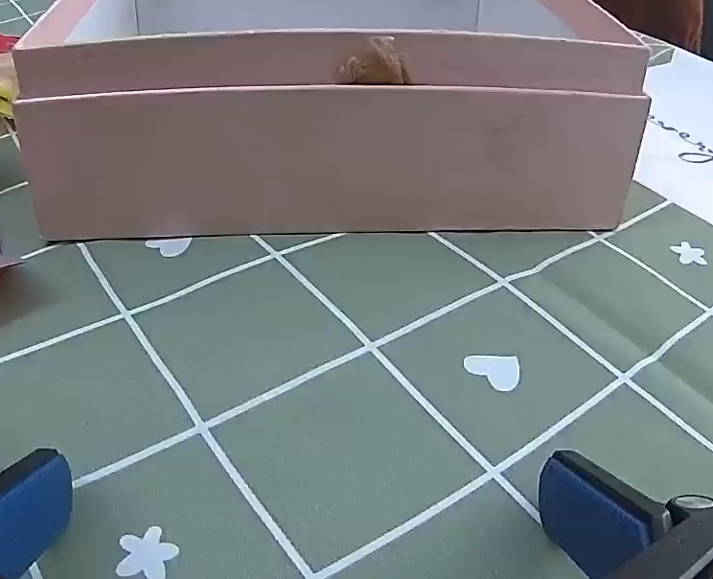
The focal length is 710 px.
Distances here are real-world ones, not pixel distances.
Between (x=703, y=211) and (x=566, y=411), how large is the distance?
0.434ft

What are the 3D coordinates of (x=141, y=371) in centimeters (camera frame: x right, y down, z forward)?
(-5.5, 2.1, 17.7)

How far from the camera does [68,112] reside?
0.190 m

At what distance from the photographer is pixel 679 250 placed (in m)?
0.233

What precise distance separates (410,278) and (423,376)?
0.041m

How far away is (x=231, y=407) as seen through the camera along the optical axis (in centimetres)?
17.0

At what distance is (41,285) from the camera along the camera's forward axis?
0.664 ft

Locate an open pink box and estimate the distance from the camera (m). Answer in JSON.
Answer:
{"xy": [333, 104], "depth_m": 0.201}

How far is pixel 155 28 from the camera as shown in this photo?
0.356 metres

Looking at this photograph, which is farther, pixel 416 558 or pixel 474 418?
pixel 474 418

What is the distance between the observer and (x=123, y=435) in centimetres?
16.0

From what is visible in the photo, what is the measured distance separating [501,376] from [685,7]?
0.831m

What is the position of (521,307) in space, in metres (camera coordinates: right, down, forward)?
(0.048, 0.005, 0.205)

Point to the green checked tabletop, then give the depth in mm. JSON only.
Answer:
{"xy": [391, 411], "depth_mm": 172}

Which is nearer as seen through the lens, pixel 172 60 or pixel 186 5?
pixel 172 60

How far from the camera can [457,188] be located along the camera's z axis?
0.734 ft

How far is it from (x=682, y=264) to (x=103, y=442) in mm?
189

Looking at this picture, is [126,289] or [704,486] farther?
[126,289]

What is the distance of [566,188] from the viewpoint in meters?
0.228
